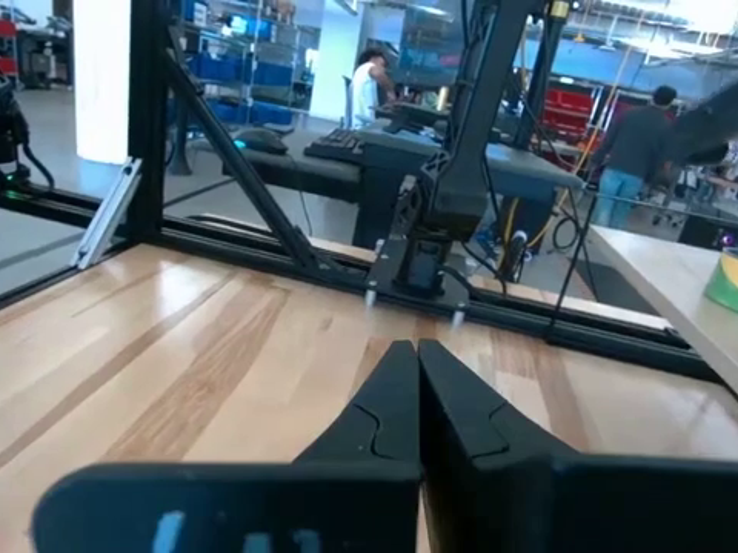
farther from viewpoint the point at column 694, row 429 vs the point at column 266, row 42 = the point at column 266, row 42
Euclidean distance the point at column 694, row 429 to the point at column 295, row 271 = 45.9 cm
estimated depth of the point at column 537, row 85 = 136.3 cm
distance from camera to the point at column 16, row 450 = 30.0 cm
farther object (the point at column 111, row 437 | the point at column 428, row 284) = the point at column 428, row 284
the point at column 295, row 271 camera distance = 62.3 cm
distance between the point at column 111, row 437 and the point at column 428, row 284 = 38.9 cm
